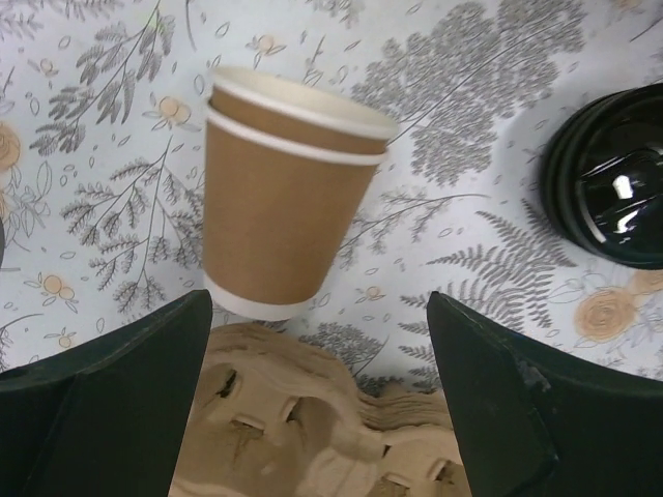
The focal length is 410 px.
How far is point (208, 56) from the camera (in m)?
0.22
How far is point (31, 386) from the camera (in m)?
0.06
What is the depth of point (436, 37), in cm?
21.7
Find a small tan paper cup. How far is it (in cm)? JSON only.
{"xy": [286, 109], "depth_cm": 14.7}
